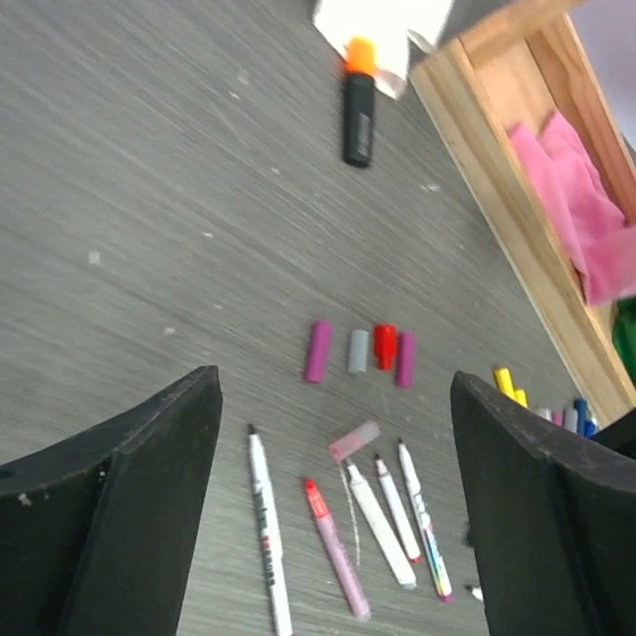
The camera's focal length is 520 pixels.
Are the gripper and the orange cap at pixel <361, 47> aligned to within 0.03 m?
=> no
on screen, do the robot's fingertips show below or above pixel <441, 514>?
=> above
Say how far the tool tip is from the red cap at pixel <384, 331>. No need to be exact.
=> 0.24 m
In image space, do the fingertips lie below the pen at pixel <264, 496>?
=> no
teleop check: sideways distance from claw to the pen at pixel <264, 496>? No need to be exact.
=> 0.05 m left
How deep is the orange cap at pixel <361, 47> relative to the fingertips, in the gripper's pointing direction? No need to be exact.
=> 0.35 m
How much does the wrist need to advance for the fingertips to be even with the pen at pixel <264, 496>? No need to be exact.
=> 0.04 m
